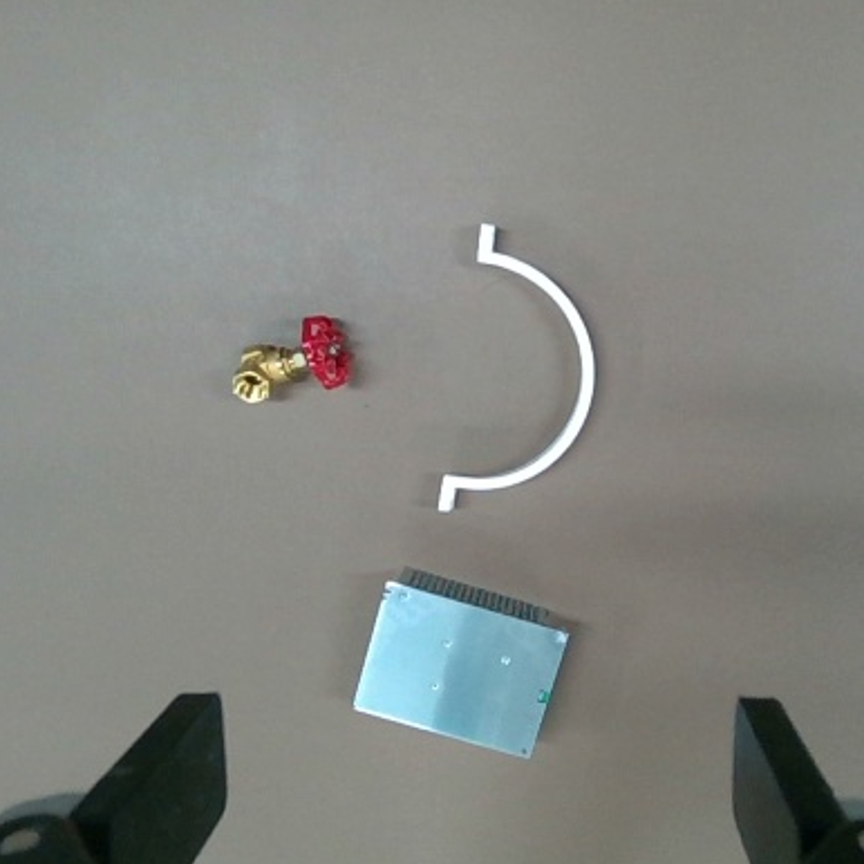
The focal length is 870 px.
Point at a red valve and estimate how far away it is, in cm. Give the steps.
Pixel: (325, 341)
Edge pixels: (326, 316), (326, 388)
Apparent span = 388 - 316 = 72 px
Physical span ≈ 4.8 cm
Distance = focal length · physical span / apparent span = 870 · 4.8 / 72 = 58.0 cm
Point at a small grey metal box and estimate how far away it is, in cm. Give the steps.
Pixel: (464, 659)
Edge pixels: (372, 635), (552, 687)
Apparent span = √((552 - 372)² + (687 - 635)²) = 187 px
Physical span ≈ 13.0 cm
Distance = focal length · physical span / apparent span = 870 · 13.0 / 187 = 60.5 cm
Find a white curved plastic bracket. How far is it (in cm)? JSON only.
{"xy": [489, 256], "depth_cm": 58.2}
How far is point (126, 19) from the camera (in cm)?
58.3
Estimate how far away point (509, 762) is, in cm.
64.9
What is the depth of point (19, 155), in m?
0.596
